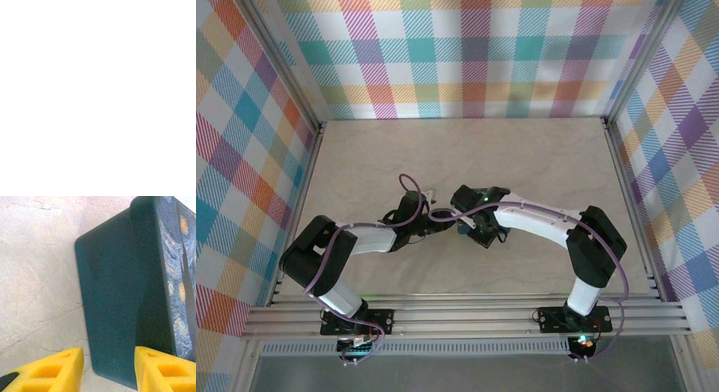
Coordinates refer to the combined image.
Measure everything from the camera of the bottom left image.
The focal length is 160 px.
- Need to know if the spot at x=161, y=281 is further from the camera than the tin near x=118, y=290. Write 1 for yes and 0 for no.
- 0
- Need to know if the spot at x=146, y=340 is further from the camera than the spot at x=42, y=258. Write 1 for yes and 0 for no.
- 0
- Roughly how far is the tin near x=118, y=290 from the spot at x=120, y=313 in the actual scene in cm?
- 1.6 centimetres.
- How far does the camera sit from the spot at x=120, y=313 in cm?
- 10.6 centimetres.
- Determine the distance from the spot at x=127, y=211 to the spot at x=8, y=339. [cm]
- 10.5 centimetres.
- Check whether the distance from the camera to the spot at x=127, y=211 exceeds 5 centimetres. Write 1 for yes and 0 for no.
- 1
